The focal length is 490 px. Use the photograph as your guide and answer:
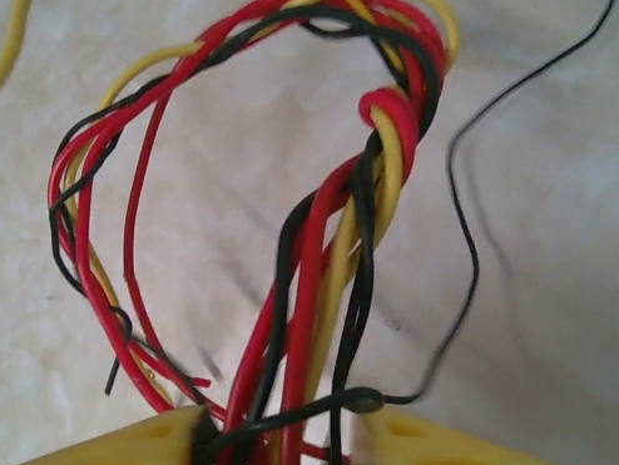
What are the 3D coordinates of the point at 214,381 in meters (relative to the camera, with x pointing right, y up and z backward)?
(-0.035, -0.055, -0.179)

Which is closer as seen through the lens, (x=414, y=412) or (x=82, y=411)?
(x=414, y=412)

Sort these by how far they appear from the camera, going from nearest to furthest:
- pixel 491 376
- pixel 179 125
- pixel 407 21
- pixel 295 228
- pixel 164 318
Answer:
1. pixel 295 228
2. pixel 407 21
3. pixel 491 376
4. pixel 164 318
5. pixel 179 125

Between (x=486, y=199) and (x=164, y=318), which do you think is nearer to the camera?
(x=486, y=199)

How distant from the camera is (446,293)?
15.9cm

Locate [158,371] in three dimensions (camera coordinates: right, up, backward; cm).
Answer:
(-5.7, -5.3, -18.2)

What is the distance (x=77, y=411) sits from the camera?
198mm

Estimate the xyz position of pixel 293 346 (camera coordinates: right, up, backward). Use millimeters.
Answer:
(-3, -18, -79)

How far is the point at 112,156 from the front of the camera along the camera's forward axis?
23.6cm

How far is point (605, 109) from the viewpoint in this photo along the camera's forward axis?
0.518ft

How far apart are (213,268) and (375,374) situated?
7.6 centimetres

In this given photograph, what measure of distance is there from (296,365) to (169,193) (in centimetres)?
15.4

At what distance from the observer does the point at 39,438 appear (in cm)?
20.1

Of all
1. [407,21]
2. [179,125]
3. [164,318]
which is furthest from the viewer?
[179,125]

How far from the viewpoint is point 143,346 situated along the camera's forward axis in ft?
0.626

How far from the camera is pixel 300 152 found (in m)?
0.196

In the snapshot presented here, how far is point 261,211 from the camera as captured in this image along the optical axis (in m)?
0.194

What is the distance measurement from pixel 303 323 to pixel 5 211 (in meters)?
0.241

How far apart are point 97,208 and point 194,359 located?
0.309ft

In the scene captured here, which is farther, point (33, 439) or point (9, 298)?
point (9, 298)

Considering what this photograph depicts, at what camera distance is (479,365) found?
14.9 cm

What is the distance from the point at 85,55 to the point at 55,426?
0.195 meters

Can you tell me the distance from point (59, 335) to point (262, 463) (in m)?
0.169
